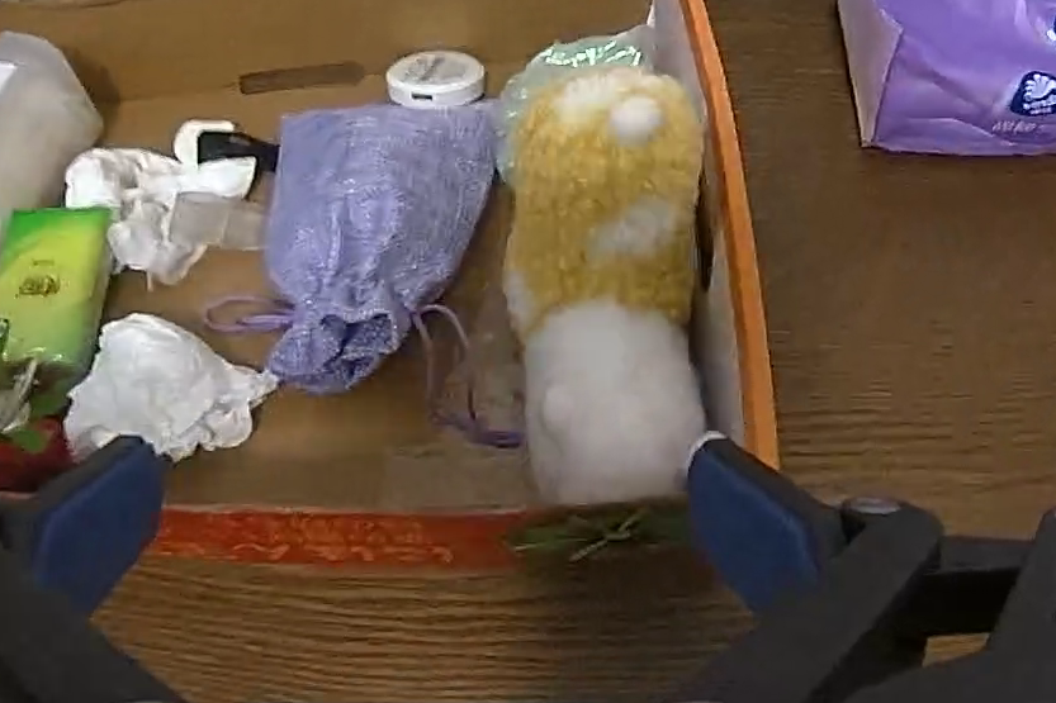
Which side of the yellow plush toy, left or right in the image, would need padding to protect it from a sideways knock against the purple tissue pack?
Right.

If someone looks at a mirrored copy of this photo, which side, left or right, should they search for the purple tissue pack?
Left.

